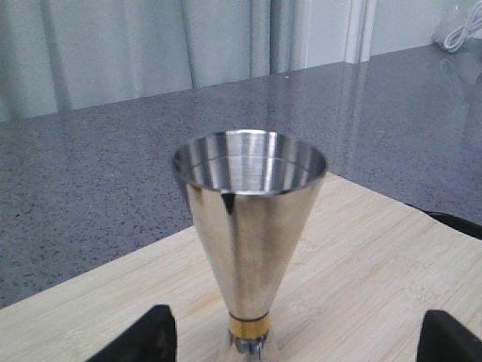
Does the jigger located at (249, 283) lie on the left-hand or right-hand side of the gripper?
Left
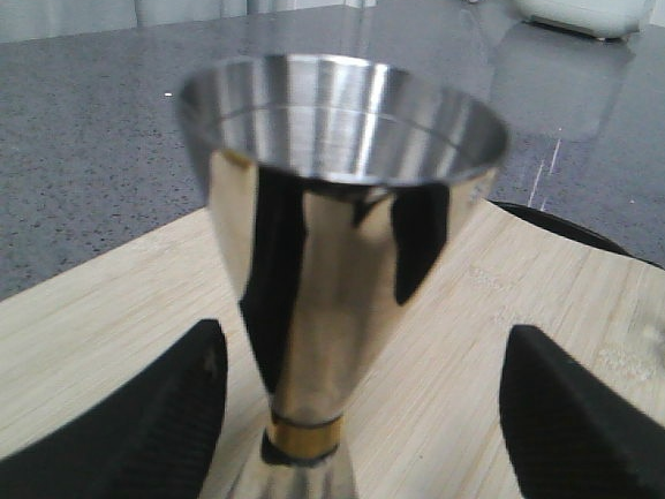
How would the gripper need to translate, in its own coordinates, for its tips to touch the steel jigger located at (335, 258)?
Left 0.004 metres, up 0.041 metres, back 0.036 metres
